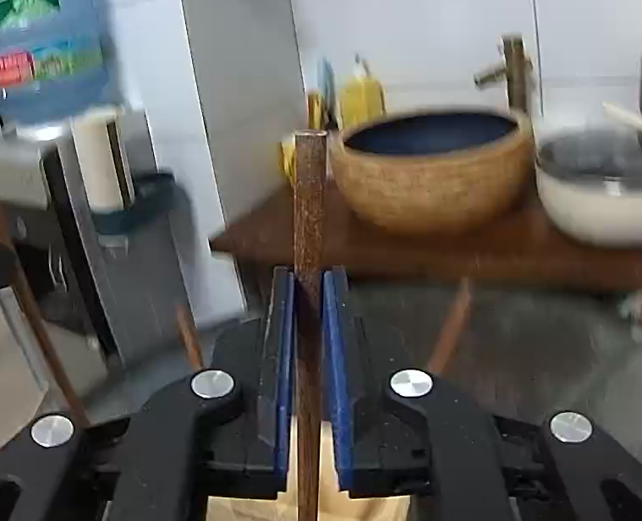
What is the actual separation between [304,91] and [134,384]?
891 mm

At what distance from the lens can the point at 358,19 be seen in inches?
44.19

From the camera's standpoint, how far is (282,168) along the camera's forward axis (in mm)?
1200

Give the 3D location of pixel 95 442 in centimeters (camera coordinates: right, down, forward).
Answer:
(-3.4, 3.0, 7.2)

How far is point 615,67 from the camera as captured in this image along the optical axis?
926mm

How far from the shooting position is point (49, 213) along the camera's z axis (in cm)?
86.5

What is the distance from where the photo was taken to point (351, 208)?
3.083 ft

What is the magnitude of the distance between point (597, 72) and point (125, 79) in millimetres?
1018

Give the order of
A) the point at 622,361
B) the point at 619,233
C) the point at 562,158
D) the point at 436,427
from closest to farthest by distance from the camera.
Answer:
1. the point at 436,427
2. the point at 622,361
3. the point at 619,233
4. the point at 562,158

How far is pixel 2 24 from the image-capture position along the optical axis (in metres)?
0.762

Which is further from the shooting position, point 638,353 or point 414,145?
point 414,145

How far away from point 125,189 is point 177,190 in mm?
201

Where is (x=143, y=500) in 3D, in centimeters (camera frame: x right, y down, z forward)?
(-2.1, 3.1, 5.8)

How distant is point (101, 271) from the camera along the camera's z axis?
0.972 metres

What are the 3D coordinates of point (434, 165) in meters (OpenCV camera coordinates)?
(0.174, -0.142, 0.774)

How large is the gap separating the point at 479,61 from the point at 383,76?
0.235 m

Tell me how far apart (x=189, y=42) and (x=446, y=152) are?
1.852 feet

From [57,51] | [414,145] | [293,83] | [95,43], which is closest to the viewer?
[57,51]

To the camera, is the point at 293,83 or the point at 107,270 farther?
the point at 293,83

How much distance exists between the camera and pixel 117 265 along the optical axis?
39.58 inches

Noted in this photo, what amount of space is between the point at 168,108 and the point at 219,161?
0.493ft

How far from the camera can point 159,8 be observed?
0.879 meters
